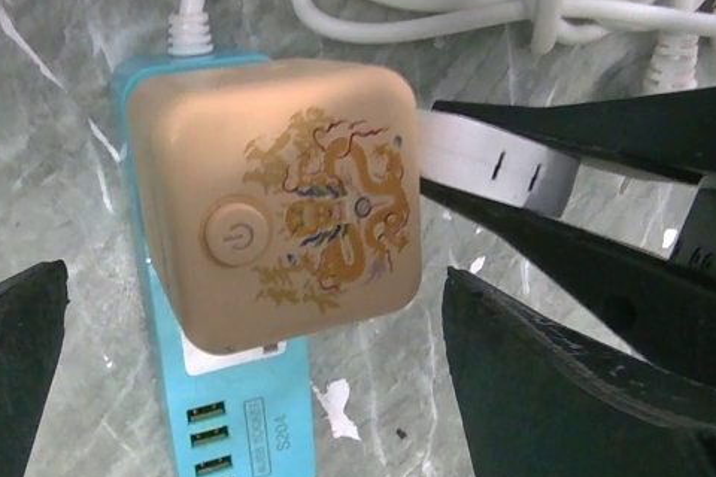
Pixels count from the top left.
Q: Moving at the same steady speed straight from the camera, which could the gripper reach first, the tan cube socket located at x=273, y=145 or the blue USB strip located at x=239, y=407?
A: the tan cube socket
Q: Does the left side of the frame lie nearer to the blue USB strip located at x=239, y=407 than the right side does?
A: yes
